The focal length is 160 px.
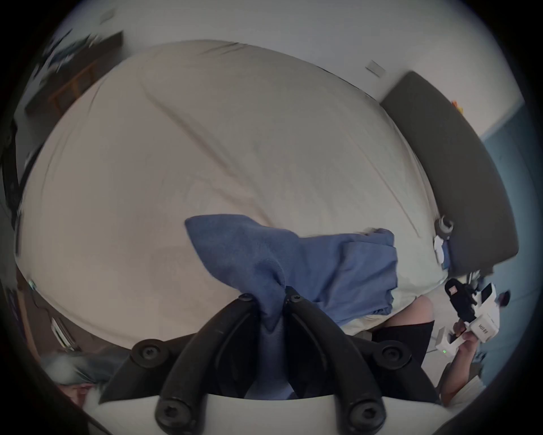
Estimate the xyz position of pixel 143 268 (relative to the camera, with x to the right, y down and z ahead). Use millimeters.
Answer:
(-203, 79, 195)

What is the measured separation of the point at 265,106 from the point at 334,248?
0.424m

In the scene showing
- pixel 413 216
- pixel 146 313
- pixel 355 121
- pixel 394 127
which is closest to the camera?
pixel 146 313

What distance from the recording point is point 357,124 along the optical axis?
54.7cm

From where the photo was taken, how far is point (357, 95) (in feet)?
2.567

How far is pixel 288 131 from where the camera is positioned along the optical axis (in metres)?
0.384

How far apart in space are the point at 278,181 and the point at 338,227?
15.9cm

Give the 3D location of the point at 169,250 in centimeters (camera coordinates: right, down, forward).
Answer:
(-16.1, 5.0, 21.8)

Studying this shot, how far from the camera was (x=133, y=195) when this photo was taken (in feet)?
0.725

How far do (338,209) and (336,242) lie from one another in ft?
0.300

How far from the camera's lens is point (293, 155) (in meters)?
0.356

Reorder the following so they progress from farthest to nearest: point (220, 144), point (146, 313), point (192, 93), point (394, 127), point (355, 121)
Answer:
point (394, 127) → point (355, 121) → point (192, 93) → point (220, 144) → point (146, 313)

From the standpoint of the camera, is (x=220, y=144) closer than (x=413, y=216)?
Yes

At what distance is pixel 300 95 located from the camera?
496mm

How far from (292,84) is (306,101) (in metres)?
0.145

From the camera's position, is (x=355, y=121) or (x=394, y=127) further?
(x=394, y=127)

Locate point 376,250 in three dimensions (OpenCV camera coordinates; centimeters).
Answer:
(22.0, 6.9, 29.0)

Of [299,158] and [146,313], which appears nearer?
[146,313]

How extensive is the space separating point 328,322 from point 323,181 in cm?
33.5

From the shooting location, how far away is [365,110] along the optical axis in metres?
0.681

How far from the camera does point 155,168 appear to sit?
0.818ft

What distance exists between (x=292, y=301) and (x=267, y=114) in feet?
1.483

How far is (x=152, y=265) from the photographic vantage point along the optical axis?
0.201 meters
